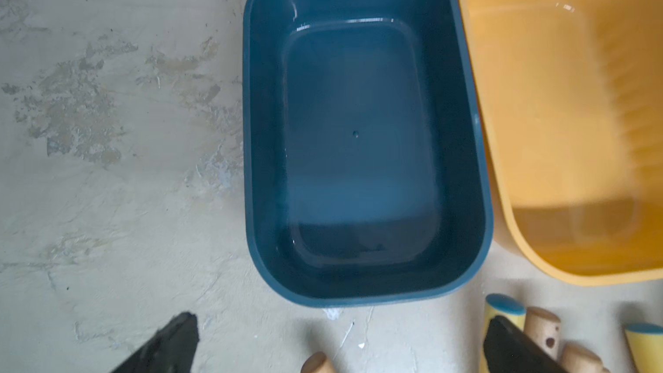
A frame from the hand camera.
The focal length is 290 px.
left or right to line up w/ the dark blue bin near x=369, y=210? right
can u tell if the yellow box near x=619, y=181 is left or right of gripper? Confirmed: right.
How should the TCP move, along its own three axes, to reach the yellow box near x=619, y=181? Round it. Using the gripper's own axes, the move from the fingertips to the yellow box near x=619, y=181 is 24 centimeters to the right, 4 centimeters down and 16 centimeters forward.
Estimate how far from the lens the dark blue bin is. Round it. 25 centimeters.
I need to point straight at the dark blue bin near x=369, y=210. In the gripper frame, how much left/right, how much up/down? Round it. It's 2 centimeters to the right and 6 centimeters down in the gripper's frame.
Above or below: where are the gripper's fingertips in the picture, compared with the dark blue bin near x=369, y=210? The gripper's fingertips appear below the dark blue bin near x=369, y=210 in the picture.
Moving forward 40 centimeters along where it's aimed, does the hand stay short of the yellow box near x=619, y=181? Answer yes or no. No
